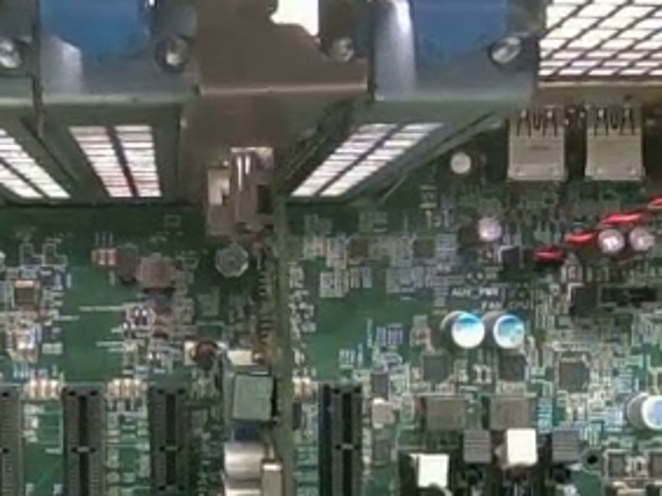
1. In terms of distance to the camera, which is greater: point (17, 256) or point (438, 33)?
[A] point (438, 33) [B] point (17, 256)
B
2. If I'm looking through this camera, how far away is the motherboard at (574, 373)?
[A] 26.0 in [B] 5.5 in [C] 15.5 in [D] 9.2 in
D
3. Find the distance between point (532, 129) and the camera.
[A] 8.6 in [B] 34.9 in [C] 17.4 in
A
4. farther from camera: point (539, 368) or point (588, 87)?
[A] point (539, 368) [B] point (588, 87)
A
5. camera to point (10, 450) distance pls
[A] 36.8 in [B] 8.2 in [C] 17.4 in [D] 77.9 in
B
